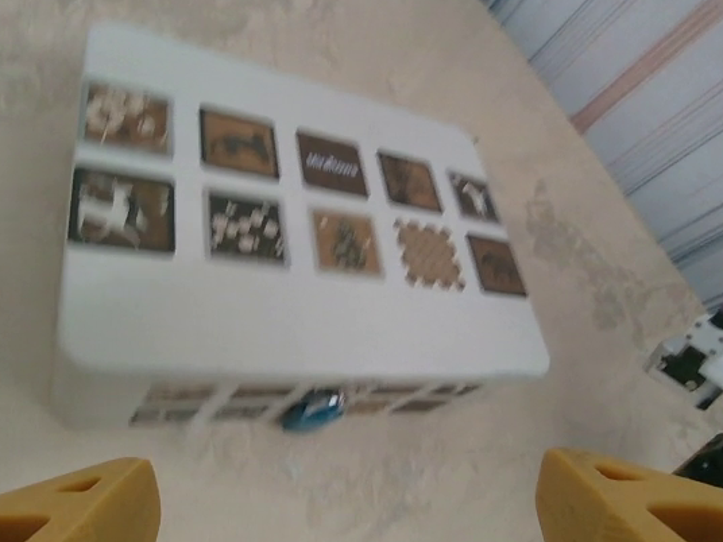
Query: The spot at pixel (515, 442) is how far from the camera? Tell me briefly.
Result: The spot at pixel (515, 442) is at a depth of 365 millimetres.
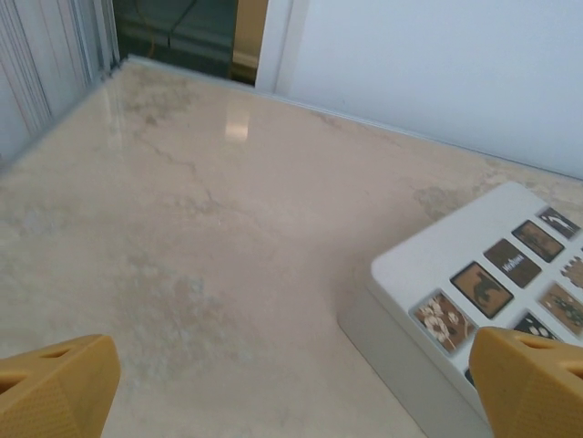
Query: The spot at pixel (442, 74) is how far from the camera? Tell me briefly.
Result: The spot at pixel (442, 74) is at a depth of 587 millimetres.
